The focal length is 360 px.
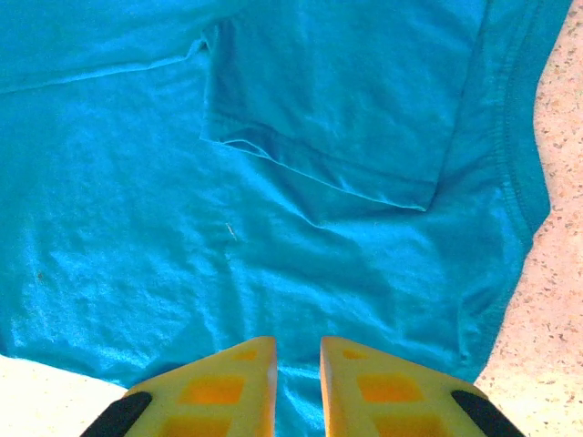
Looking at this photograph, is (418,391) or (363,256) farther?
(363,256)

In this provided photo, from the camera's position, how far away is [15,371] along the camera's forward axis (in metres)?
0.334

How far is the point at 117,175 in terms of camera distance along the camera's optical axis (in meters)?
0.292

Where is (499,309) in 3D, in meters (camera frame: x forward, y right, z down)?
(0.208, 0.122, 0.051)

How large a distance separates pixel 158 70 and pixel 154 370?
9.33 inches

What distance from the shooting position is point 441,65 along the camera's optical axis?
0.717 feet

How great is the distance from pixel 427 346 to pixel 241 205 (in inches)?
6.06

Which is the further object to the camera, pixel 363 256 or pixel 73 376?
pixel 73 376

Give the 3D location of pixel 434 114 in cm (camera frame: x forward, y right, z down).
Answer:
(22.0, 8.8, -6.7)

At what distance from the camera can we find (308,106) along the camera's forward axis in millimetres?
243

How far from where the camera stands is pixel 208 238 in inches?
10.44

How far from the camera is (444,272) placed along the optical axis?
0.713ft

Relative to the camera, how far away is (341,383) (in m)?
0.066

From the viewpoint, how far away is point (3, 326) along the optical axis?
13.15 inches

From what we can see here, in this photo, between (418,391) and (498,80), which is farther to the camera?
(498,80)

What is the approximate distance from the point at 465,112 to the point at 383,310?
13.3cm

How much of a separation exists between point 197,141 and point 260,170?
0.057 metres
